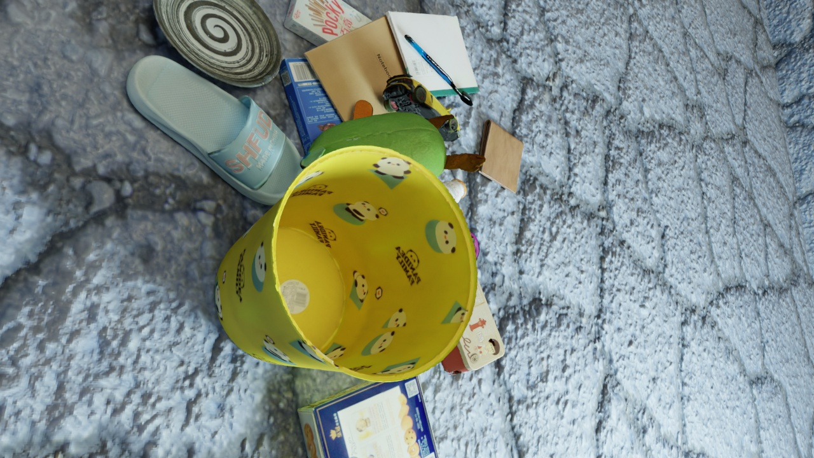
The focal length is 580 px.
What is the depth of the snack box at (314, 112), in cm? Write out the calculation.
Endpoints: (282, 60), (310, 146)
Physical size ≈ 13.3 cm
Apparent size = √((310 − 282)² + (146 − 60)²) = 90 px
Distance from the camera = focal length × physical size / apparent size = 580 × 13.3 / 90 = 85.7 cm
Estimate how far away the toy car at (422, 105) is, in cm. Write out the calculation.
Endpoints: (384, 89), (460, 129)
Physical size ≈ 13.6 cm
Apparent size = √((460 − 384)² + (129 − 89)²) = 86 px
Distance from the camera = focal length × physical size / apparent size = 580 × 13.6 / 86 = 91.7 cm
